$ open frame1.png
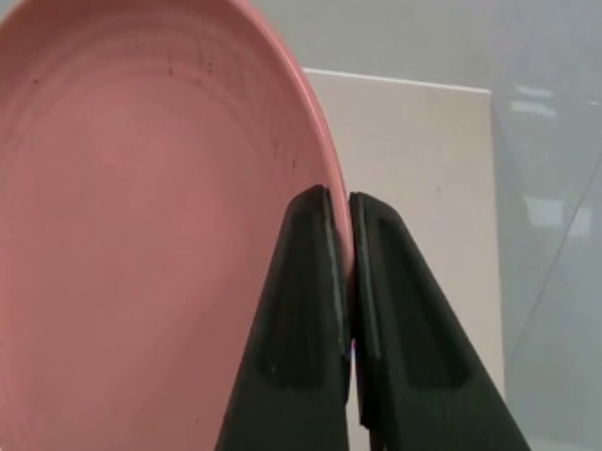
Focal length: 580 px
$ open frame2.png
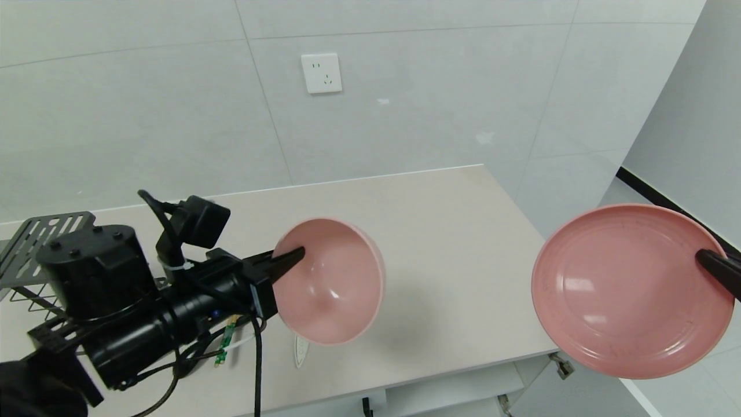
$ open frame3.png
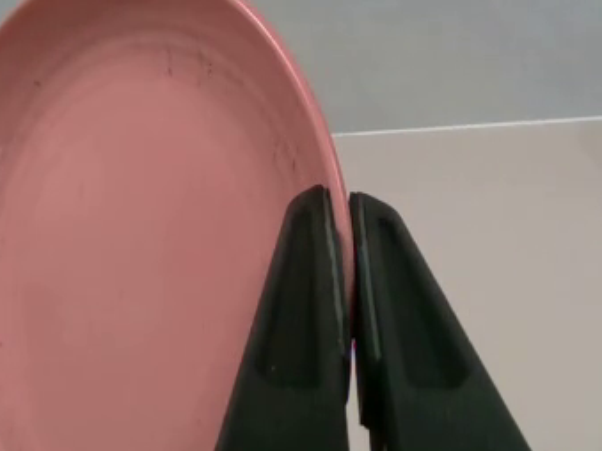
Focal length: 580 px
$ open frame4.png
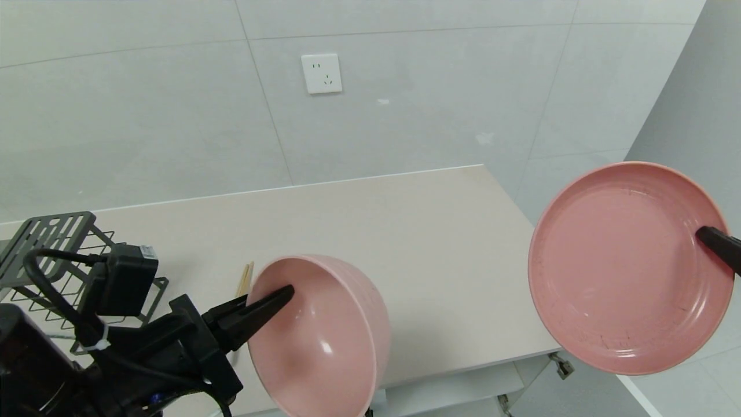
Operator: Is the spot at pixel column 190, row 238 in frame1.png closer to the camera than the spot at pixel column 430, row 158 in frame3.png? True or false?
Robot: true
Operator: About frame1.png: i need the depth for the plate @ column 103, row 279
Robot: about 7.7 inches
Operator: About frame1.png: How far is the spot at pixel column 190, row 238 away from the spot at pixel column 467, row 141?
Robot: about 22.2 inches
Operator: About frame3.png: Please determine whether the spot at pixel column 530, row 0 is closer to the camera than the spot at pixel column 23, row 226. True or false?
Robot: false
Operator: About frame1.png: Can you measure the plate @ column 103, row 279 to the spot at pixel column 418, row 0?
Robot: about 23.4 inches
